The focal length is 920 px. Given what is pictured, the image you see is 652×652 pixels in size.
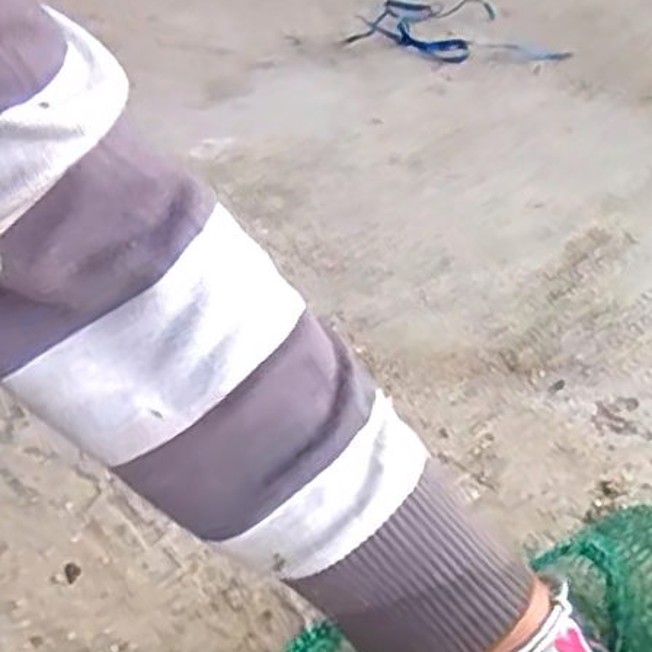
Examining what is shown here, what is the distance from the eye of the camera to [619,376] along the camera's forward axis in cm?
75.4

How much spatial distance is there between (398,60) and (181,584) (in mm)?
851

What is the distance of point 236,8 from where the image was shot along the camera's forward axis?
1440 mm

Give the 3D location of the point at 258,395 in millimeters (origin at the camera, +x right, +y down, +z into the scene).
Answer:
(-21, 22, 293)

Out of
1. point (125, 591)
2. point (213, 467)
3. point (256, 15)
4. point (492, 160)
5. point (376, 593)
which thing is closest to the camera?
point (213, 467)

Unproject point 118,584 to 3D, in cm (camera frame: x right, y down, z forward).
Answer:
(-12.2, 15.2, 55.5)

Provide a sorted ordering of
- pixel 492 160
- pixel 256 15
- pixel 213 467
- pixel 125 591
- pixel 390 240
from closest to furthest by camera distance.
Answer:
pixel 213 467, pixel 125 591, pixel 390 240, pixel 492 160, pixel 256 15

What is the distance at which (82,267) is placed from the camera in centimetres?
27.0

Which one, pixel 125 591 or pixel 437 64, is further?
pixel 437 64

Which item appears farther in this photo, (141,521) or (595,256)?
(595,256)

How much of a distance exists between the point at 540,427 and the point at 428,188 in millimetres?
367

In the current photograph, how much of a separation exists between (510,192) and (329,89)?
31.0 cm

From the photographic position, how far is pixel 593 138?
1068 millimetres

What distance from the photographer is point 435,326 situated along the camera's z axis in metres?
0.787

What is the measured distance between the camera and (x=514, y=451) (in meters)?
0.676

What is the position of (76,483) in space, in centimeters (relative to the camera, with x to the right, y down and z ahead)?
(-16.4, 10.4, 61.7)

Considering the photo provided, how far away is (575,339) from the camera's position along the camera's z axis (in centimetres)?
77.9

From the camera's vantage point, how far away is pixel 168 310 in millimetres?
285

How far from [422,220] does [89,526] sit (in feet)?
1.571

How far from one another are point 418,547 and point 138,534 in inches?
11.75

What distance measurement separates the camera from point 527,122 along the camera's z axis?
109.8cm

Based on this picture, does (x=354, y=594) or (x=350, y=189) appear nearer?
(x=354, y=594)
